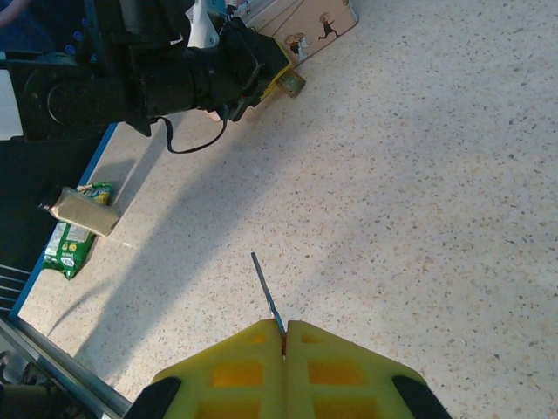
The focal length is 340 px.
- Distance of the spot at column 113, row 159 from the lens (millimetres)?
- 661 millimetres.
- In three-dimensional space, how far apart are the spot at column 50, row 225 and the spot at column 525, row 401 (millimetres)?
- 806 millimetres.
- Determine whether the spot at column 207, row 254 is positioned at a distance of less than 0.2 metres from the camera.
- No.
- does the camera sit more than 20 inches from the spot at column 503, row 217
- No.
